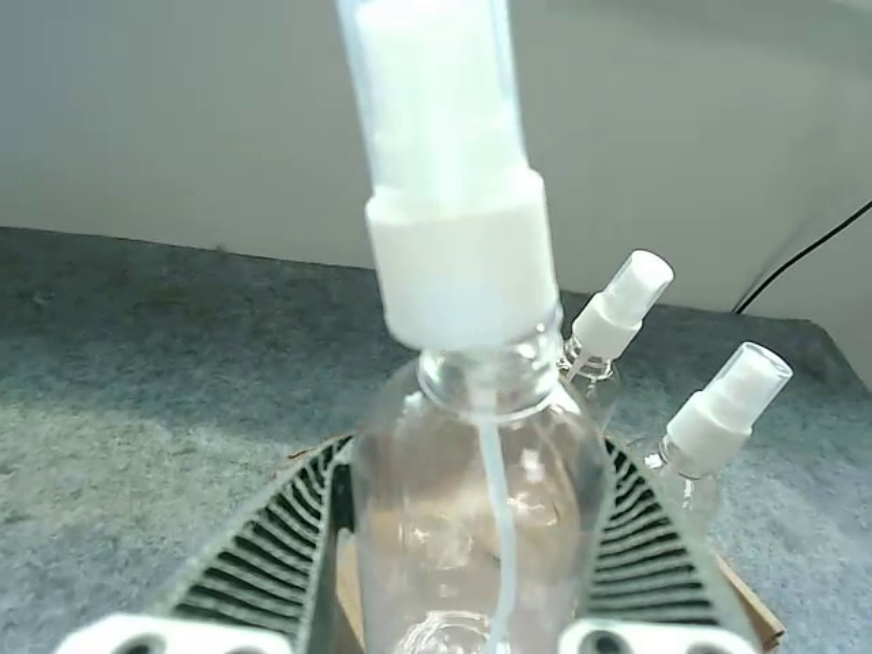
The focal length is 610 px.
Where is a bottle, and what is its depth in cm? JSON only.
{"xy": [606, 326], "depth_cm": 24.0}
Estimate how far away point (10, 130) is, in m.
0.358
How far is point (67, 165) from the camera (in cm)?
37.6
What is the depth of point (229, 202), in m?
0.407
